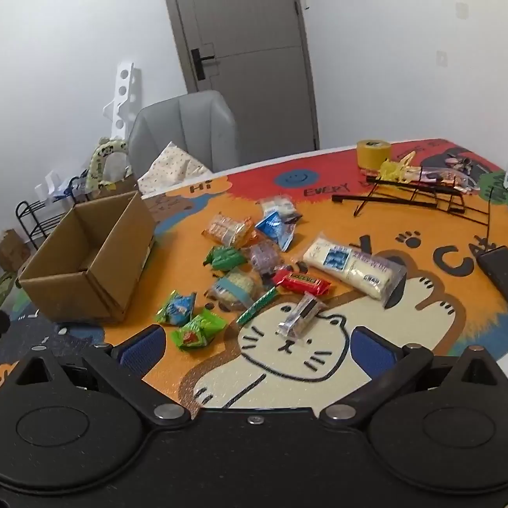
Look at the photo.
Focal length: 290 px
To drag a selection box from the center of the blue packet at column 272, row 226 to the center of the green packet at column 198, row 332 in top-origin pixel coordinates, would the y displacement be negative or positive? positive
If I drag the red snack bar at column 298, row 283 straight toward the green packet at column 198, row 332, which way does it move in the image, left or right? left
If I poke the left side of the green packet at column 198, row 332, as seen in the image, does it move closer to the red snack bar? yes
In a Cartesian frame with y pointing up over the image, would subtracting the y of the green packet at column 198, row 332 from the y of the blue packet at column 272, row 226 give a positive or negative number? positive
